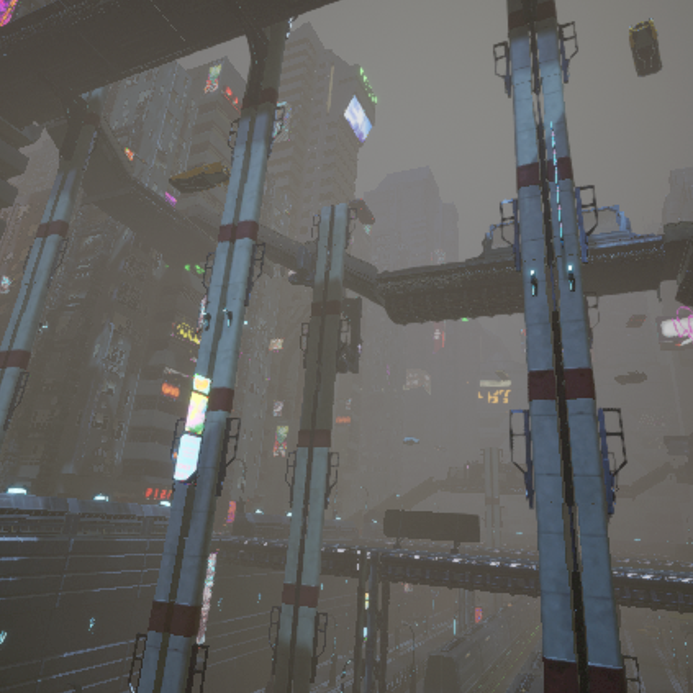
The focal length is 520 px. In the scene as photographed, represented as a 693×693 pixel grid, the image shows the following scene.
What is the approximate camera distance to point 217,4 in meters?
29.7

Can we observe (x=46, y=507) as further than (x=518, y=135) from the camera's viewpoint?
Yes

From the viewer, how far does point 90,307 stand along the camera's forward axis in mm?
48083

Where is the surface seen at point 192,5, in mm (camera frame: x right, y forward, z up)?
(-8915, 29889, 19878)

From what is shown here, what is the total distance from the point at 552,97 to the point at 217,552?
1474 inches

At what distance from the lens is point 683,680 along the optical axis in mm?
57693

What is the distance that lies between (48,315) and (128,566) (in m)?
26.4

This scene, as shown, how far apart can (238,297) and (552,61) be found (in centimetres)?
1815

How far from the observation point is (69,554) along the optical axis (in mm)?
31289

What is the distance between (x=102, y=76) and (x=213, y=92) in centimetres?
3032

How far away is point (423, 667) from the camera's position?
176 feet

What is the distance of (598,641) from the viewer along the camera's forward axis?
15.7 meters

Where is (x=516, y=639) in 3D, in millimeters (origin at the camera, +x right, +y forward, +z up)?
(20804, 64743, -35424)

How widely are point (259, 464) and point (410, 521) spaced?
107ft

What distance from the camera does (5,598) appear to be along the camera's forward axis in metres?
27.8

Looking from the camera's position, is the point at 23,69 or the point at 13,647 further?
the point at 23,69

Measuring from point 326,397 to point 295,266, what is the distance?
13339 millimetres

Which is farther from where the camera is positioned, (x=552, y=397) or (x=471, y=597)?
(x=471, y=597)

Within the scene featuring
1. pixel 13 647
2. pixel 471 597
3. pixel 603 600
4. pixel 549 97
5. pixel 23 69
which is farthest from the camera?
pixel 471 597

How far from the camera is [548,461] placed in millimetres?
17753

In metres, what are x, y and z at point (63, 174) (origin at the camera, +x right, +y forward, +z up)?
(-19.66, 36.53, 12.06)

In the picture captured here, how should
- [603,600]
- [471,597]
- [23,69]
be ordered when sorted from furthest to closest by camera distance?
1. [471,597]
2. [23,69]
3. [603,600]

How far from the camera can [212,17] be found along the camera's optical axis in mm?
30499
